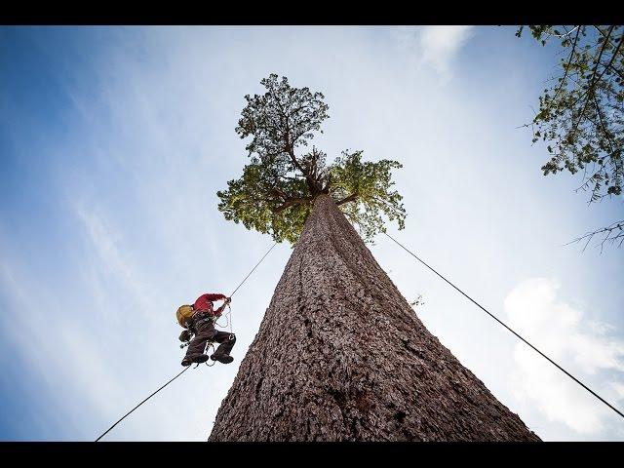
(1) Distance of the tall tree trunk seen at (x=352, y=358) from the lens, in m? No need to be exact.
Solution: 3.13
